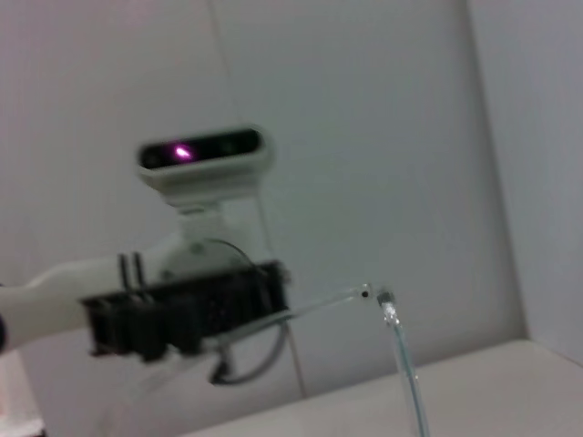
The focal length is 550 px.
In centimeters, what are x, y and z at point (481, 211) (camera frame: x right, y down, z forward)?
(28.9, -1.3, 87.2)

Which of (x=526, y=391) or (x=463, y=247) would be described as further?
(x=463, y=247)

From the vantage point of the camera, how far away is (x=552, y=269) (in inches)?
31.07

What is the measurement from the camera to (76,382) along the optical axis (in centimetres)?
77.8

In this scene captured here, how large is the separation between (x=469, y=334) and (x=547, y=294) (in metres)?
0.137

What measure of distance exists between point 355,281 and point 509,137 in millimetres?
311

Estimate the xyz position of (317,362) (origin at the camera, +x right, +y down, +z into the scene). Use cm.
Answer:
(3.0, 21.8, 84.3)

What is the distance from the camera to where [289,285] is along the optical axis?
82.3cm

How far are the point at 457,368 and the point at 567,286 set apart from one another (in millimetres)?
193

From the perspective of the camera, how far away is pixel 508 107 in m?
0.798

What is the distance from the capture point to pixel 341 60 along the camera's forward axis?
0.800 meters

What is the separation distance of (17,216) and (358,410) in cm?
52.6

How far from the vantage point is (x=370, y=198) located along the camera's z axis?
2.729 ft

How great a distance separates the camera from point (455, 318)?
882 mm

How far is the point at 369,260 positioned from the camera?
2.765 ft

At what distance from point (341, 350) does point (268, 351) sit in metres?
0.114

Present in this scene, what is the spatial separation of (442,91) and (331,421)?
1.652 feet

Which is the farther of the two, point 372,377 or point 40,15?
point 372,377

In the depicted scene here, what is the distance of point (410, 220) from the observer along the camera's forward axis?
849 mm

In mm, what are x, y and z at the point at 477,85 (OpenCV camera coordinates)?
(275, -206, 848)
